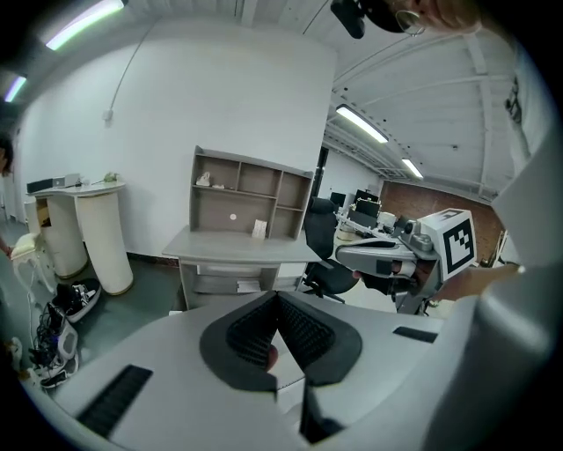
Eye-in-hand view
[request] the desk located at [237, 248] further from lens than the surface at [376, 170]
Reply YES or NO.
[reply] NO.
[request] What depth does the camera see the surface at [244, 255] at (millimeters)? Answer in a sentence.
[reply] The distance from the camera to the surface at [244, 255] is 764 millimeters.
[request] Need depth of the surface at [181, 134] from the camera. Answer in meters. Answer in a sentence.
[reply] The camera sees the surface at [181, 134] at a depth of 0.734 meters.
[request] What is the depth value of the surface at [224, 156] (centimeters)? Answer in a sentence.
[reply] The surface at [224, 156] has a depth from the camera of 85.9 centimeters.
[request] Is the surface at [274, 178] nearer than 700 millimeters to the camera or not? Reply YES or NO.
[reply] NO.
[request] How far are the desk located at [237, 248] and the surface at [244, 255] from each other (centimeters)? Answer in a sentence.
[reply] Measured in 3D, the distance from the desk located at [237, 248] to the surface at [244, 255] is 9.0 centimeters.
